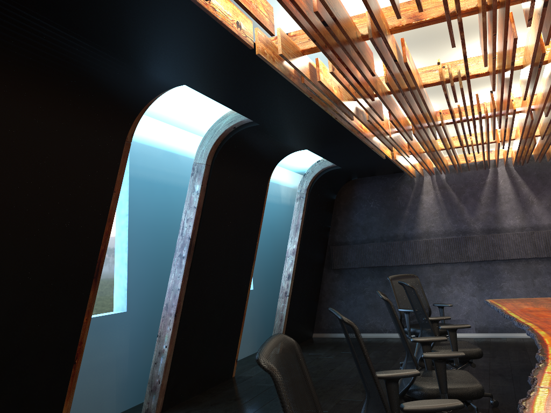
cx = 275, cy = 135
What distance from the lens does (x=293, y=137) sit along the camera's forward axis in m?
6.07

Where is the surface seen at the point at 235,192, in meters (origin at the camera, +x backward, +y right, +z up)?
(-6.09, -0.51, -0.73)

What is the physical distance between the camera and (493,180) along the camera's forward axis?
8701mm

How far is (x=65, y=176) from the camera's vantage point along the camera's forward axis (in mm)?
3680

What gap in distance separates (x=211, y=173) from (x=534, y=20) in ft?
11.9

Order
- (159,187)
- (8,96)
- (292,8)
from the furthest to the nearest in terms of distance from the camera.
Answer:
(159,187), (8,96), (292,8)

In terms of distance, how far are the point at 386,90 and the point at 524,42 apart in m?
1.62

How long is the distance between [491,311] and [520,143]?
11.2ft

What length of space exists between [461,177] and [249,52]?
6.70 metres

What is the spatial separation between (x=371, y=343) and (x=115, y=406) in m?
4.74

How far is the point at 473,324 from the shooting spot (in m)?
8.34

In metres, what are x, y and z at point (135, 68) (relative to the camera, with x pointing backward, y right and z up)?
(-3.68, -1.09, 0.53)

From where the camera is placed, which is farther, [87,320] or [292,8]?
[87,320]

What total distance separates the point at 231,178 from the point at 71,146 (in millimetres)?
2526

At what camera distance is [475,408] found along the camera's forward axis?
4309mm

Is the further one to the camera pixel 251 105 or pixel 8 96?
pixel 251 105

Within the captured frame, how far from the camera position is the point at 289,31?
4.37 meters

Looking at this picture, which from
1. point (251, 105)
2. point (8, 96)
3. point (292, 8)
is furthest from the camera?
point (251, 105)

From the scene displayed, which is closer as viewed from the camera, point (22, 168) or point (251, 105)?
point (22, 168)

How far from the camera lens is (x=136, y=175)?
6107 millimetres

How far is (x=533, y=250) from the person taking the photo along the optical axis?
8.18m

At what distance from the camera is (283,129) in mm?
5671

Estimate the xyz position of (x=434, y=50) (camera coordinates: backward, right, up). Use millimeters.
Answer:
(-4987, 1680, 904)
